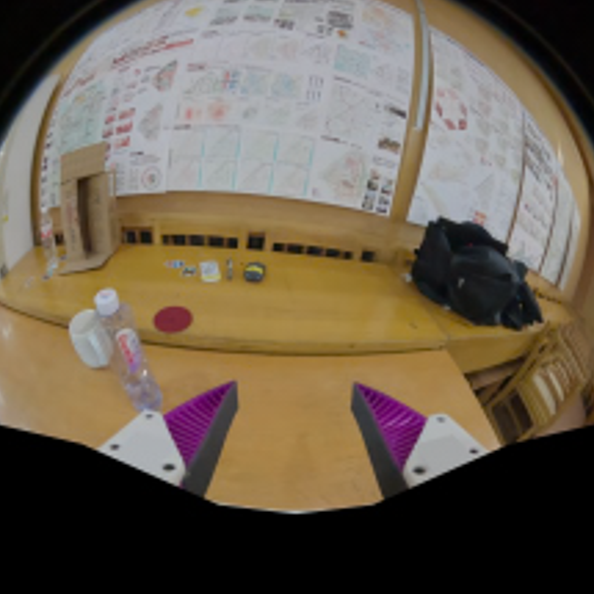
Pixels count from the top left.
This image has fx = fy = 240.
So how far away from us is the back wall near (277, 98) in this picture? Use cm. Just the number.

58

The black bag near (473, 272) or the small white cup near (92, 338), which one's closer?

small white cup

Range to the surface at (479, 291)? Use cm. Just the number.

61

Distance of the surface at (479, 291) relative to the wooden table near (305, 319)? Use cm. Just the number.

58

